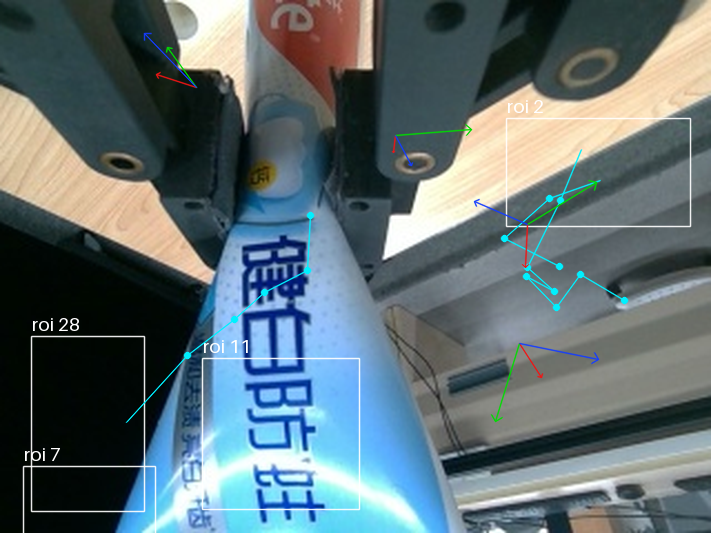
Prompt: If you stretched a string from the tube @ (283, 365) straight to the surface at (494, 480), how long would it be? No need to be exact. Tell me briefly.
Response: About 142 centimetres apart.

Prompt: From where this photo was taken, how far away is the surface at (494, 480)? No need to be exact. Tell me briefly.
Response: Around 132 centimetres.

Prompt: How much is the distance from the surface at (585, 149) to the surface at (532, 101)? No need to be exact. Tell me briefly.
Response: Approximately 9 centimetres.

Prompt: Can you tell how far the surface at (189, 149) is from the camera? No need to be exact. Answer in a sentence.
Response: I'd estimate 8 centimetres.

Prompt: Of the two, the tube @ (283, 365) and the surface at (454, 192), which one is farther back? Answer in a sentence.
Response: The surface at (454, 192), it's more distant.

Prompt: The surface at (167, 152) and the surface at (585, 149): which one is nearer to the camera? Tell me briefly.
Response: Looks like the surface at (167, 152).

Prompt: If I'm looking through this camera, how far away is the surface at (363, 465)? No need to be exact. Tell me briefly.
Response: Maybe 7 centimetres.

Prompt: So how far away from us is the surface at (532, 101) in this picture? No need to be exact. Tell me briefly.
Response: About 40 centimetres from the camera.

